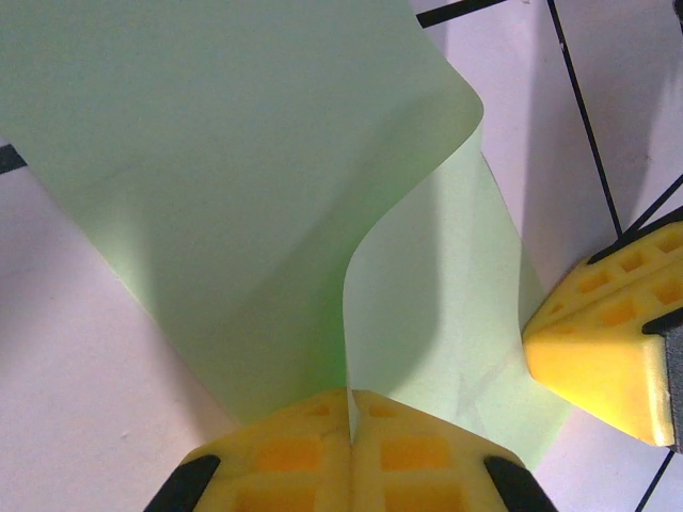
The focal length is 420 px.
Which is closer to where the photo was taken from, the spot at 541,90 or the spot at 136,272? the spot at 136,272
How much farther from the camera is the spot at 509,210 than the spot at 51,402? about 6.1 centimeters
how far the spot at 51,402 from the spot at 541,90 about 15.9 centimeters
How far does the spot at 22,284 lie from the point of view of this shot? about 7.0 centimeters
Could you estimate how far the spot at 181,260 is from the camera? about 8.2 centimeters
Checking: how far is the spot at 267,464 from my camera right now? about 6.9 centimeters
How long would a straight line from the spot at 509,210 to the spot at 181,260 be? about 9.9 centimeters
So how far is the spot at 22,284 from the spot at 267,464? about 5.0 centimeters
